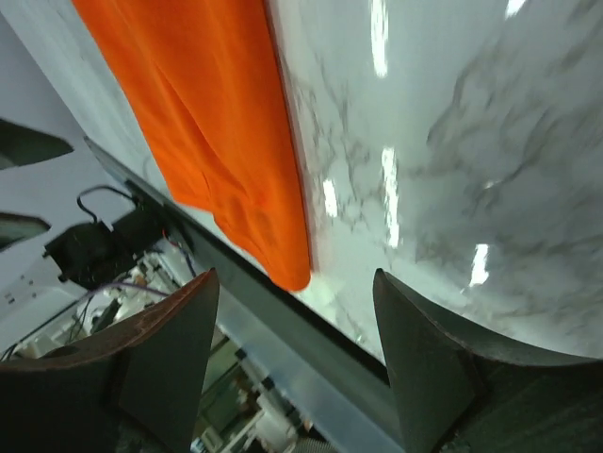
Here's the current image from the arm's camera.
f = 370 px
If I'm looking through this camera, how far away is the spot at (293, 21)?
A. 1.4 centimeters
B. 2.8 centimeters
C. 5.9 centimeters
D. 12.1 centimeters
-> D.
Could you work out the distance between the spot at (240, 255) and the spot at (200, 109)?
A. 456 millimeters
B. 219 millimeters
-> B.
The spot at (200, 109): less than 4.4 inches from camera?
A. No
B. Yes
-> A.
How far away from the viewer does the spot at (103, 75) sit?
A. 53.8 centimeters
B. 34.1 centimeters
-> B.
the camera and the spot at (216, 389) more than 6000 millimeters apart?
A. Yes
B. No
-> B.
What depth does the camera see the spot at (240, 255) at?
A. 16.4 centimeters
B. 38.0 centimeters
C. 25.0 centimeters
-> B.
